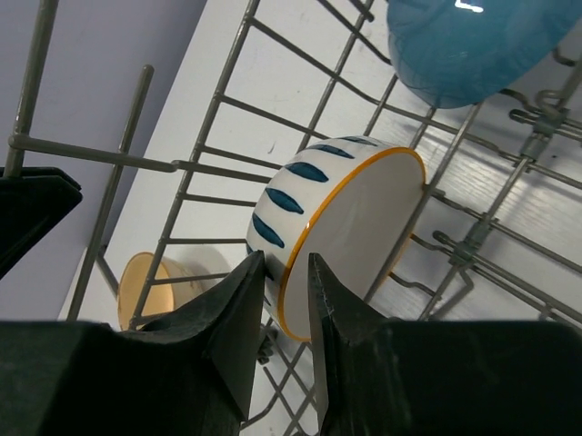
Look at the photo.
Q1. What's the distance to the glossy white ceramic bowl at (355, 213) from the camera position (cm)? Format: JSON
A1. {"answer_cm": 16.2}

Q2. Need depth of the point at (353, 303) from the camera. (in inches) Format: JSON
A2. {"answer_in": 3.5}

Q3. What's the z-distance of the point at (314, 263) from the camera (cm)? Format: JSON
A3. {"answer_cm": 12.5}

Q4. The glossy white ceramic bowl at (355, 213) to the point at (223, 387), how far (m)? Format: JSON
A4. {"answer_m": 0.102}

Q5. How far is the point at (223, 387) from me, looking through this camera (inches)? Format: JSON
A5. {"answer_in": 3.0}

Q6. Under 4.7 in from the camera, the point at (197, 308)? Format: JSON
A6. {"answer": true}

